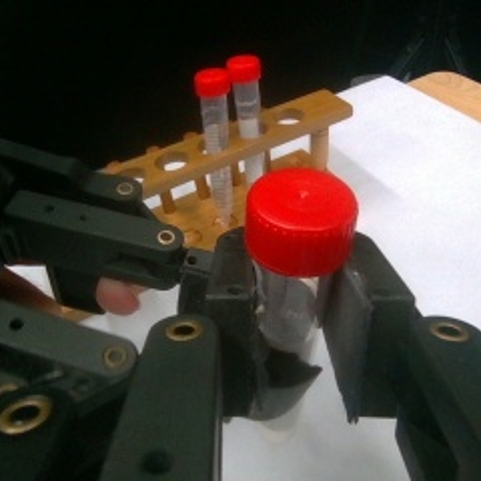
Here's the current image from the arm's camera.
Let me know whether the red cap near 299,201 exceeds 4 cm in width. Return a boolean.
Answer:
False
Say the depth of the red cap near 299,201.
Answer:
Approx. 7.0 cm.
